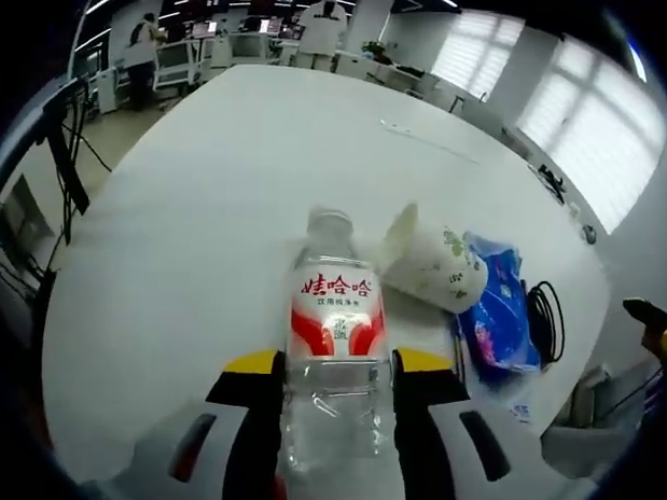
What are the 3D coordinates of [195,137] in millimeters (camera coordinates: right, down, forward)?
(-201, -164, 259)

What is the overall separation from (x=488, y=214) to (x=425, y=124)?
37.5 cm

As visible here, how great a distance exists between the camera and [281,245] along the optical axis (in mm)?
187

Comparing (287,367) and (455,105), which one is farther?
(455,105)

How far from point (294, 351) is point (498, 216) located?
0.42 metres

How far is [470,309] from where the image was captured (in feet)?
0.55

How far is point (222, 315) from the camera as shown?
0.14 metres

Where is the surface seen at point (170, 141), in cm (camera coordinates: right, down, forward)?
(-23.9, -15.9, 24.3)

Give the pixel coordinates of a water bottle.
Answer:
[335, 349]

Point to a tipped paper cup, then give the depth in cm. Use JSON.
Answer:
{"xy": [438, 267], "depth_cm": 13.6}

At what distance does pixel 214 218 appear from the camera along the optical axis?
18.6 centimetres

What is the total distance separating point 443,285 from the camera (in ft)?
0.45

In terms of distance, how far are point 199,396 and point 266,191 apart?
7.59 inches

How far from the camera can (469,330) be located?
160 millimetres

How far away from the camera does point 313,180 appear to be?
0.817ft

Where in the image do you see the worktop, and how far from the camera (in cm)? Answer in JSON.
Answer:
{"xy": [222, 189], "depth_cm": 21.0}

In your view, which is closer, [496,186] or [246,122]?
[246,122]

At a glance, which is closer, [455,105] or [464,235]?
[464,235]

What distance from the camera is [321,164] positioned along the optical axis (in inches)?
10.77

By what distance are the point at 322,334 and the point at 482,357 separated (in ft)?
0.45
